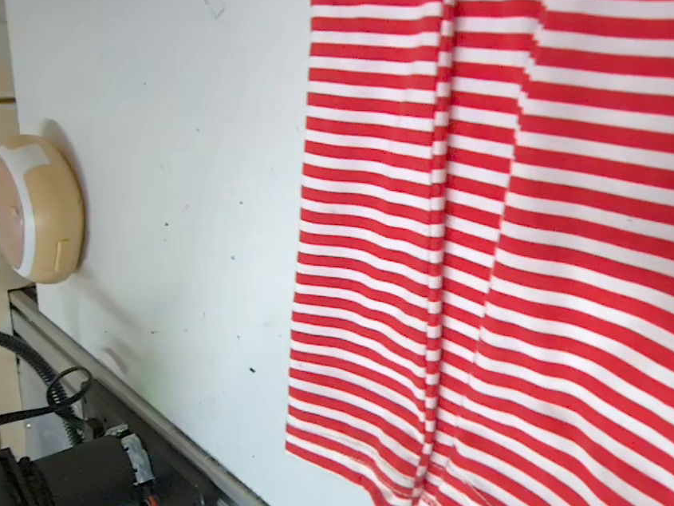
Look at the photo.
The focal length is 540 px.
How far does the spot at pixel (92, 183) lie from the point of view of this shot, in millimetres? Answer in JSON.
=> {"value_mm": 479}
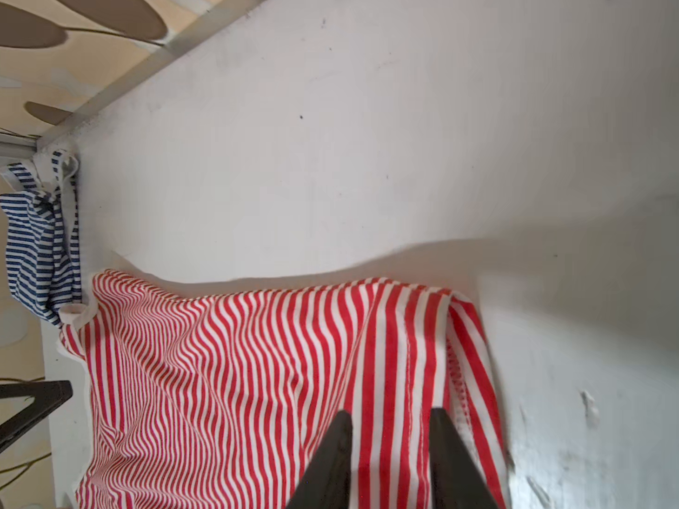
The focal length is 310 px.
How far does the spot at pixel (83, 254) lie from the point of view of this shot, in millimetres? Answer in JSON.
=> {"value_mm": 453}
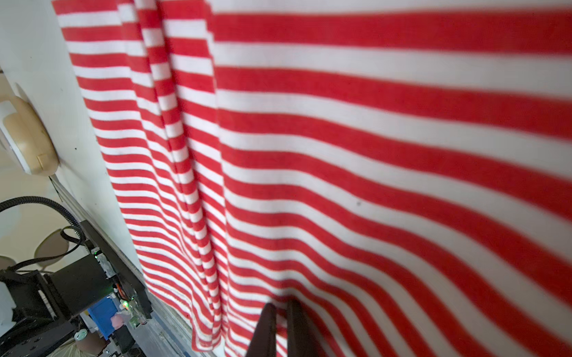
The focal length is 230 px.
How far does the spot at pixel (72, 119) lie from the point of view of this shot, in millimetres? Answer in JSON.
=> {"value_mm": 205}
